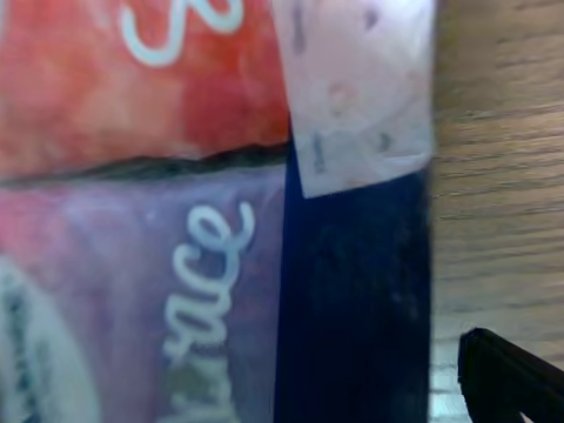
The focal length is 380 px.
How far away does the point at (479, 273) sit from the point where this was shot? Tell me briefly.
I'd estimate 11.9 centimetres.
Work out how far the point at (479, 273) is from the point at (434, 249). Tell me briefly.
I'd say 1.7 centimetres.
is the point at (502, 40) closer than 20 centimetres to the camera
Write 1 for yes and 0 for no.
1
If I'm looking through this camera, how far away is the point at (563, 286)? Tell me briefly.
That's 12.1 centimetres.
